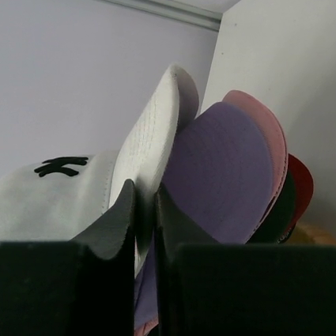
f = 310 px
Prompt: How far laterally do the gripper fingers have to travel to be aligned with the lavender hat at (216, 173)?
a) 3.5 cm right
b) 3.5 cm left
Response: a)

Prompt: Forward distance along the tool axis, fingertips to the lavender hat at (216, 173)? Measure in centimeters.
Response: 0.9 cm.

